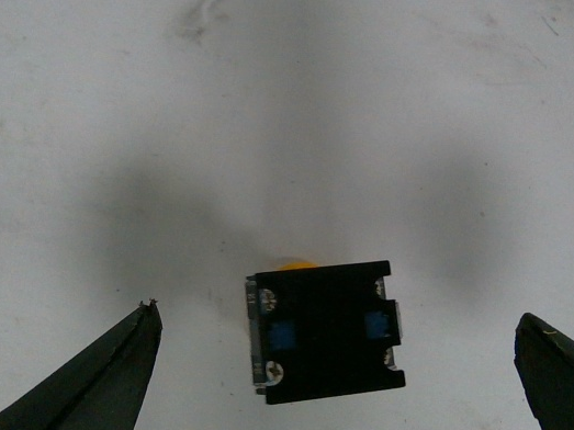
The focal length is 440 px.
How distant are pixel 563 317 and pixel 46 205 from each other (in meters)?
0.223

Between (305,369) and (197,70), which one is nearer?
(305,369)

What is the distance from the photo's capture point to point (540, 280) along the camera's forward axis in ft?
0.620

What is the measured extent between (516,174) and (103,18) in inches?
7.78

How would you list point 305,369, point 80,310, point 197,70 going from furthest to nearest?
point 197,70 > point 80,310 > point 305,369

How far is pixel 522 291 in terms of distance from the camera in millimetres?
187

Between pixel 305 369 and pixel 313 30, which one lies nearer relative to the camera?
pixel 305 369

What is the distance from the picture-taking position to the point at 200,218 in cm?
18.1

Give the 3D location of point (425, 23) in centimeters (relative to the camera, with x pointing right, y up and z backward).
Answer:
(6.6, 9.1, -20.6)

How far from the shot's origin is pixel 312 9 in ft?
0.665

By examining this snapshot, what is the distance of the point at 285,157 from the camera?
0.189 metres

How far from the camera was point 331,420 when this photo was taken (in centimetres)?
17.3

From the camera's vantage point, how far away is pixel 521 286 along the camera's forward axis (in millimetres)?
188

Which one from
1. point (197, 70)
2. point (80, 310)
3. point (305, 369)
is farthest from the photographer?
point (197, 70)

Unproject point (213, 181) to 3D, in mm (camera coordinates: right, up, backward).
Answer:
(-31, 14, -185)

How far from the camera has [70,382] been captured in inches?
2.89

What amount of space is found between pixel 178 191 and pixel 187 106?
3.8cm

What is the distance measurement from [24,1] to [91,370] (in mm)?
185

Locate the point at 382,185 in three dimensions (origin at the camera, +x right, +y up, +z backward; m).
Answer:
(0.042, 0.013, -0.191)

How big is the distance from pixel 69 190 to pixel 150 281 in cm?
5.0

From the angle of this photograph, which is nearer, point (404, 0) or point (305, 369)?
point (305, 369)

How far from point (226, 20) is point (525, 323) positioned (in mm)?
172

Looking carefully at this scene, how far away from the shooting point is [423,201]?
19.1 cm
